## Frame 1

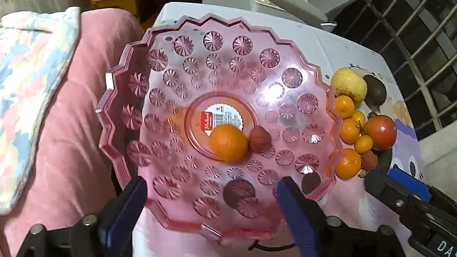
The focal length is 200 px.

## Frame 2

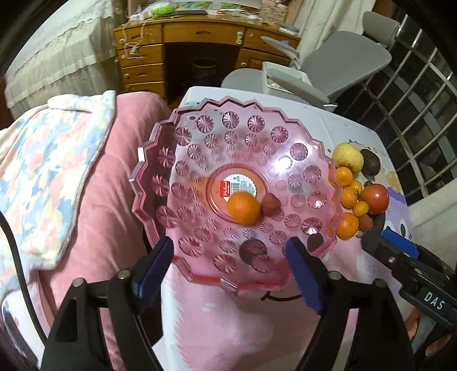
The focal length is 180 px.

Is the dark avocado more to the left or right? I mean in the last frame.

Right

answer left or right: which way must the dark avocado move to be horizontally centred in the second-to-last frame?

Left

